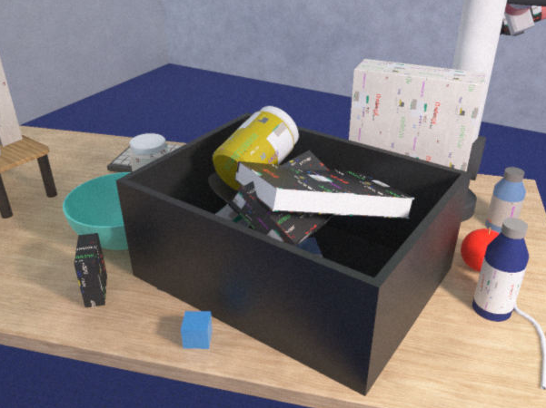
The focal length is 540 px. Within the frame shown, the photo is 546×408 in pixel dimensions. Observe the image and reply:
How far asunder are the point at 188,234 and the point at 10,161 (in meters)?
0.44

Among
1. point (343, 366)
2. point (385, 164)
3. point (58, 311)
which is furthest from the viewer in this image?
point (385, 164)

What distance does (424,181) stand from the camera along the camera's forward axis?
2.617ft

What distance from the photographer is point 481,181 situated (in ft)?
3.55

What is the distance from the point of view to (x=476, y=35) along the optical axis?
798mm

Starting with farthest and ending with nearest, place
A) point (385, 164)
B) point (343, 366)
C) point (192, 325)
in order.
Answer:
point (385, 164)
point (192, 325)
point (343, 366)

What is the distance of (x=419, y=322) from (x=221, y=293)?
27.8 cm

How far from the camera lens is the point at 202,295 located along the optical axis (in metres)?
0.75

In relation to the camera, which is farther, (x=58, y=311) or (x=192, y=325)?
(x=58, y=311)

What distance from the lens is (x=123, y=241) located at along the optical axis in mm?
840

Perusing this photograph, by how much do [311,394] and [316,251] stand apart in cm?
28.0

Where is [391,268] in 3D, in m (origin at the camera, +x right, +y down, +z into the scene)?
(0.127, 0.070, 0.578)

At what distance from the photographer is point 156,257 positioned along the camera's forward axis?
0.77 meters

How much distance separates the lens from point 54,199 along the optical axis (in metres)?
1.03

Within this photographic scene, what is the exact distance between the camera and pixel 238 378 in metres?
0.67

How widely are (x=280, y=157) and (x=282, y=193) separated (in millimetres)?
185

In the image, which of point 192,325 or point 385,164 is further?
point 385,164

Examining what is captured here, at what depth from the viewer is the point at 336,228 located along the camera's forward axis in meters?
0.94

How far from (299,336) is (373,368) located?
0.10 m

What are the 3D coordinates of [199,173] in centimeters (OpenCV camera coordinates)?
(-12.0, -5.0, 87.9)

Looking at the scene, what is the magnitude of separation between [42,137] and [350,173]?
32.17 inches

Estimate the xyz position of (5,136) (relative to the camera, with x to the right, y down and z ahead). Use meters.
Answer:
(-0.493, -0.125, 0.993)
